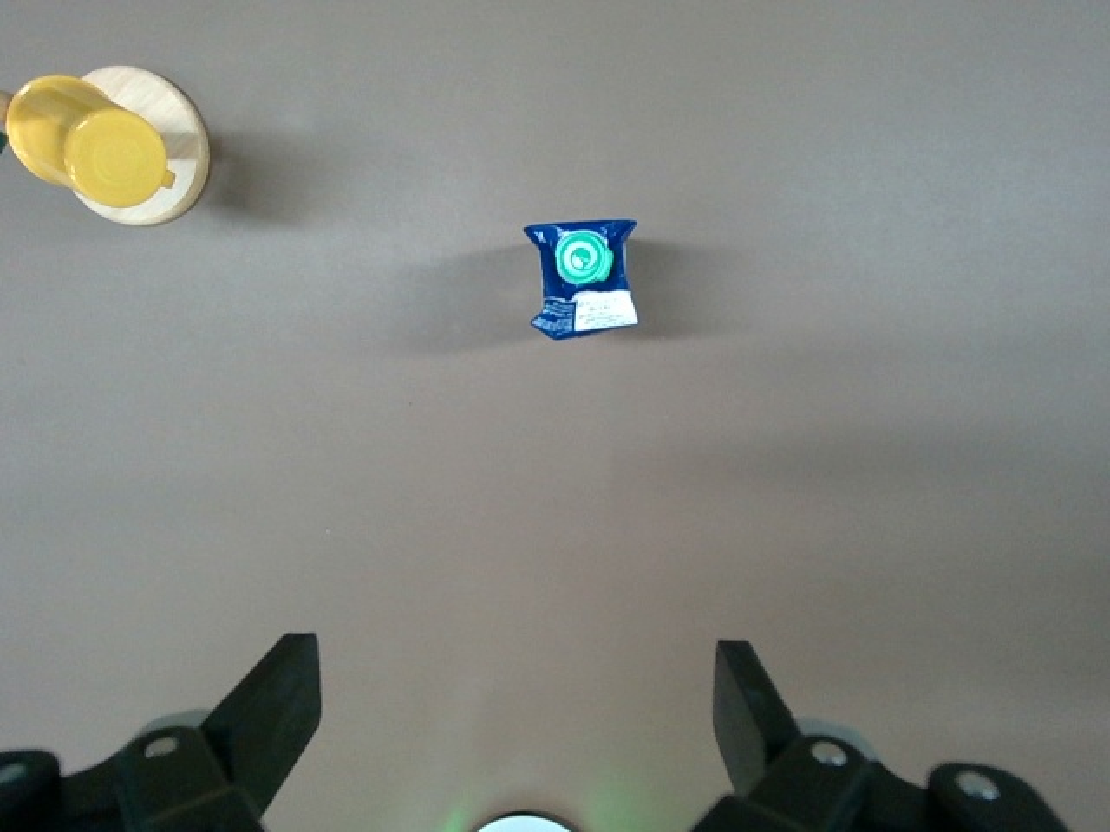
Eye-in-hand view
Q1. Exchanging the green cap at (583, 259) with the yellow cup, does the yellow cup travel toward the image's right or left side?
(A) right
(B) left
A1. (A)

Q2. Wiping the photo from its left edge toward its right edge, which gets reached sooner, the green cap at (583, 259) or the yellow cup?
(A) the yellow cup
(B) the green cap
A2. (A)

